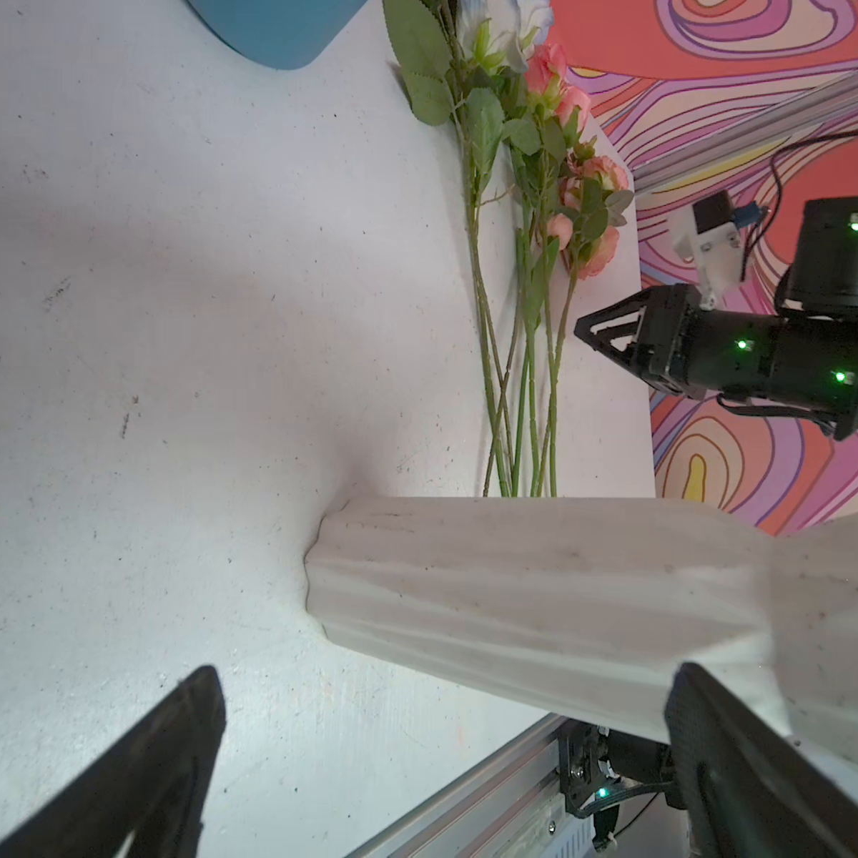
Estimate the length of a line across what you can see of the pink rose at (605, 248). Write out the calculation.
True size ≈ 6.0 cm
Opposite edges: (588, 277), (617, 230)
Apparent size = √((617 - 588)² + (277 - 230)²) = 55 px
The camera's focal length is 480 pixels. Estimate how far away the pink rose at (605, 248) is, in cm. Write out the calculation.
Distance from the camera = focal length × true size / apparent size = 480 × 6.0 / 55 = 52.4 cm
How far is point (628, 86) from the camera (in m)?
0.694
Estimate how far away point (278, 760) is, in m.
0.240
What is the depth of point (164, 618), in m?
0.208
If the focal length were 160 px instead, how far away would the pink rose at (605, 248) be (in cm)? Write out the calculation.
Distance from the camera = focal length × true size / apparent size = 160 × 6.0 / 55 = 17.5 cm
